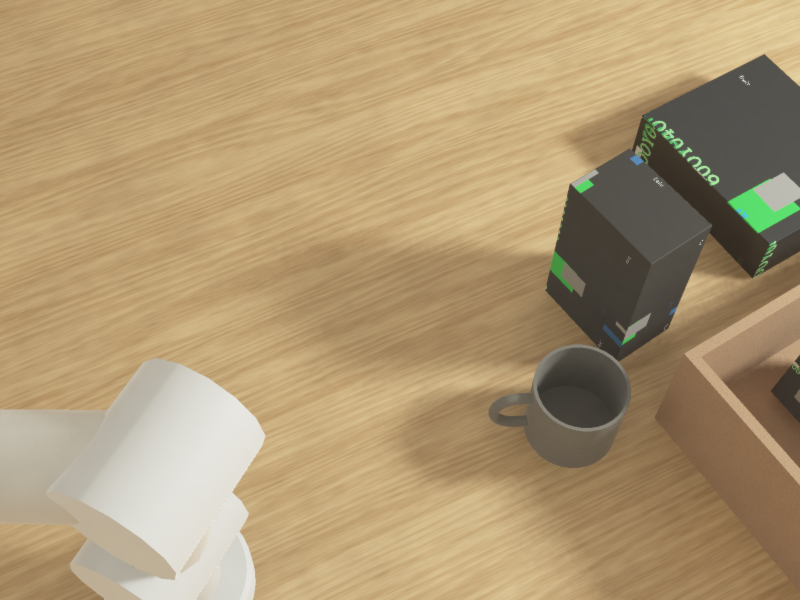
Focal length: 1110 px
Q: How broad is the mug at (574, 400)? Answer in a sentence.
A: I'd estimate 8.8 cm.
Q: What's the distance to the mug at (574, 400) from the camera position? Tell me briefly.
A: Roughly 102.6 cm.
